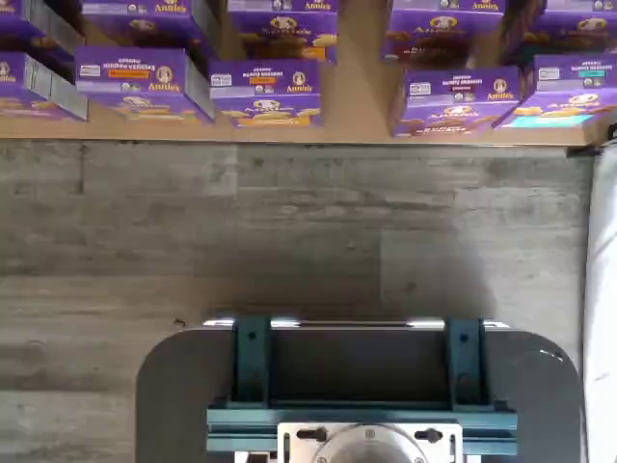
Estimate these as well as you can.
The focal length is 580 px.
Where in the image do you see any purple boxes, and how far from the camera (in millimeters)?
Answer:
column 270, row 92, 727 millimetres
distance from camera to the spot at column 226, row 139? No need to be exact.
Answer:
934 millimetres
